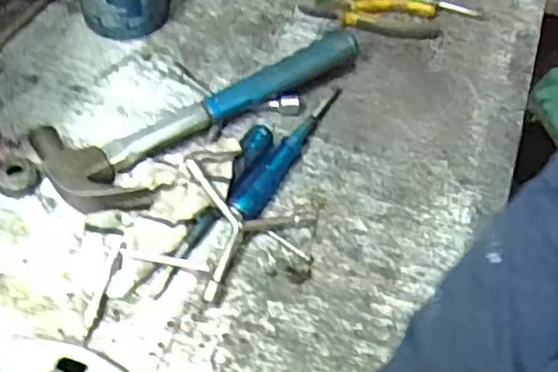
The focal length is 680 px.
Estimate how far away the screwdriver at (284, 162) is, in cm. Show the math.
Edge pixels: (341, 89), (233, 210)
True span parallel to the image plane ≈ 15.6 cm
Span in the image = √((341 - 233)² + (210 - 89)²) = 162 px
Depth = focal length · true span / span in the image = 680 · 15.6 / 162 = 65.5 cm
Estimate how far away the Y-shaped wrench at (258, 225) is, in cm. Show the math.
Edge pixels: (205, 168), (206, 302)
True span parallel to the image plane ≈ 11.5 cm
Span in the image = √((206 - 205)² + (302 - 168)²) = 134 px
Depth = focal length · true span / span in the image = 680 · 11.5 / 134 = 58.4 cm
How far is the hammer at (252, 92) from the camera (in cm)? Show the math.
Edge pixels: (37, 157), (360, 52)
True span parallel to the image plane ≈ 32.9 cm
Span in the image = √((360 - 37)² + (157 - 52)²) = 340 px
Depth = focal length · true span / span in the image = 680 · 32.9 / 340 = 65.8 cm
